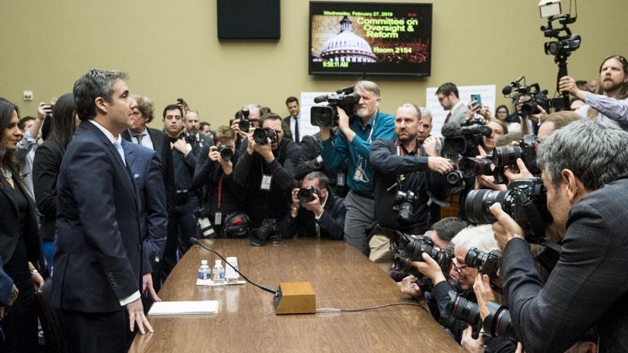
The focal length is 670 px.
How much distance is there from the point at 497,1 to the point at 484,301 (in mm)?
7400

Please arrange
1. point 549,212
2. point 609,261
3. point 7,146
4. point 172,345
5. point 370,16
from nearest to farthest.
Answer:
1. point 609,261
2. point 549,212
3. point 172,345
4. point 7,146
5. point 370,16

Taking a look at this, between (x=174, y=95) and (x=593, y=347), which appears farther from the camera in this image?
(x=174, y=95)

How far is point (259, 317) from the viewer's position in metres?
2.32

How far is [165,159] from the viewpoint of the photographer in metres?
4.36

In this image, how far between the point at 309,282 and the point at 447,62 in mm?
6360

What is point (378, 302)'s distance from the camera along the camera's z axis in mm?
2519

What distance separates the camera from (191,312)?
236 centimetres

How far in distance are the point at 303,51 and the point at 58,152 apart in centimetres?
552

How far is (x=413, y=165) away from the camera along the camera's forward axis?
3561 mm

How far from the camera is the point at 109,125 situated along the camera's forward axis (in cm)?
238

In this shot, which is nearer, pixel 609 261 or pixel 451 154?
pixel 609 261

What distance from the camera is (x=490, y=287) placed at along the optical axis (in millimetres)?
2071

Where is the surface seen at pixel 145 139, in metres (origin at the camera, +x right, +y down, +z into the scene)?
(-1.12, -0.25, 4.49)

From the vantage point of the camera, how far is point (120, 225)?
236 cm

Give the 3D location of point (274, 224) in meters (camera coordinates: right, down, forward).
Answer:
(-0.22, 0.27, 3.78)

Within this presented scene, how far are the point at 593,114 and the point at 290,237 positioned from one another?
1.98 m

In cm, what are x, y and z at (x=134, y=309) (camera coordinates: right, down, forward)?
(-58, 43, 220)

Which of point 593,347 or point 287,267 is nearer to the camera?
point 593,347

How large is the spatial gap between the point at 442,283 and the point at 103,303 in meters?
1.16

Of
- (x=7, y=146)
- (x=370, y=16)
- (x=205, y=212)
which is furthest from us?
(x=370, y=16)

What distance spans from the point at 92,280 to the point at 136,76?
21.1ft

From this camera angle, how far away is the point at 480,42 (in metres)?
8.67
